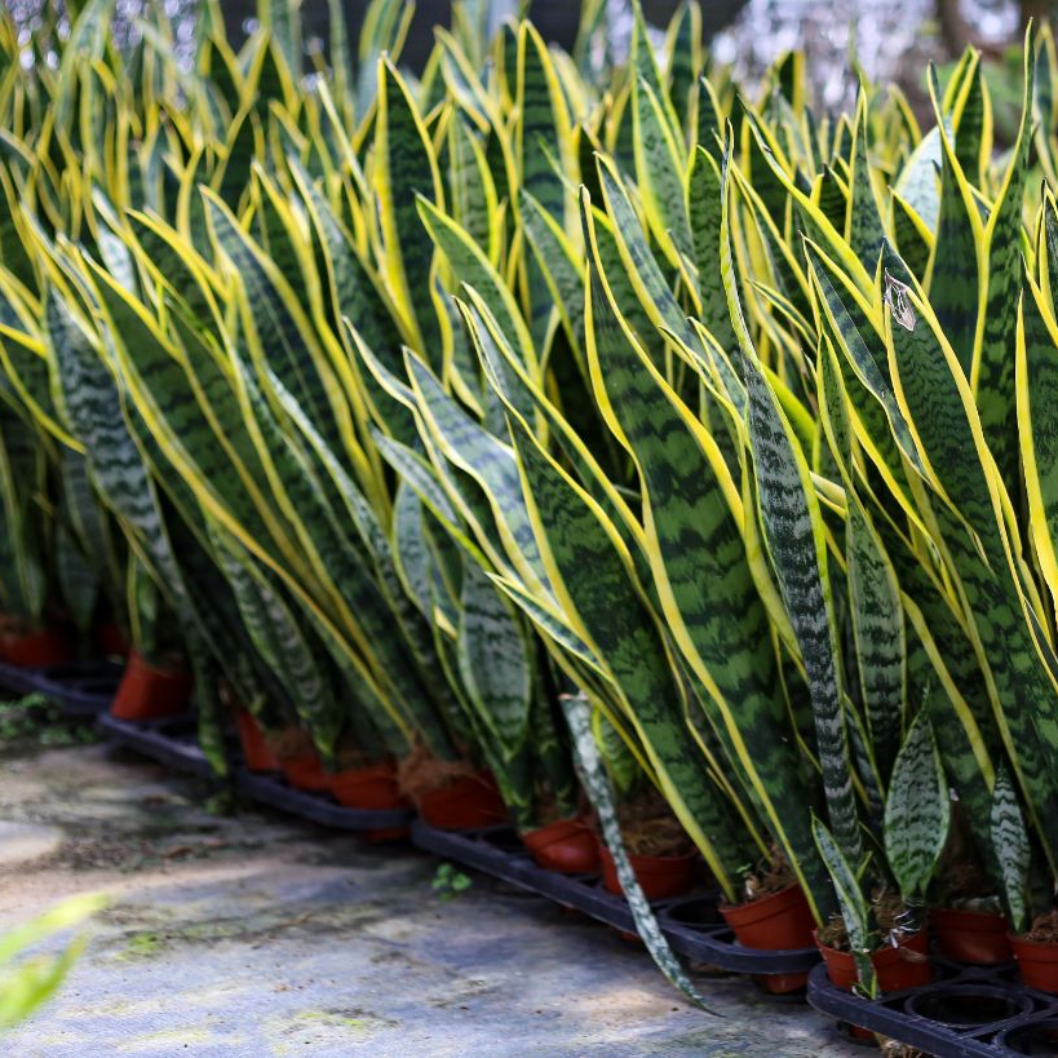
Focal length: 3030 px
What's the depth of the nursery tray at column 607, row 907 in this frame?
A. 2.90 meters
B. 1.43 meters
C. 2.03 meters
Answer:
A.
